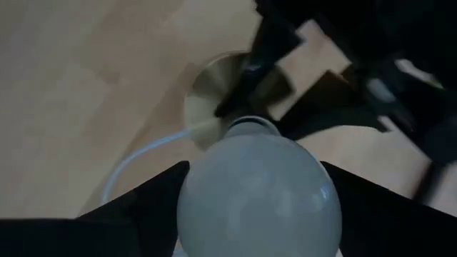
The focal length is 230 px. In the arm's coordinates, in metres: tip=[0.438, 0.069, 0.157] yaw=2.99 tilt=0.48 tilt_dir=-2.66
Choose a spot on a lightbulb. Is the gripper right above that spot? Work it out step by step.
Lightbulb: pixel (258, 193)
Going straight down, the gripper lands at: (252, 169)
Gap right in the picture ≈ -0.015 m (measured in the arm's xy plane; from this camera angle, the point appears right of the landing spot)
Gap up in the picture ≈ 0.002 m
Picture right, in the arm's axes = (cos(yaw), sin(yaw)) = (cos(2.99), sin(2.99)) = (-0.989, 0.151)
Picture up, in the arm's axes = (-sin(yaw), cos(yaw)) = (-0.151, -0.989)
Move = gap right × picture right + gap up × picture up = -0.015 × (-0.989, 0.151) + 0.002 × (-0.151, -0.989) = (0.015, -0.004) m
New position = tip + move = (0.438, 0.069) + (0.015, -0.004) = (0.453, 0.065) m
Length of the move = √(0.015² + (-0.004)²) = 0.016 m
Lined up (within 0.02 m)? 0.016 < 0.02, so yes
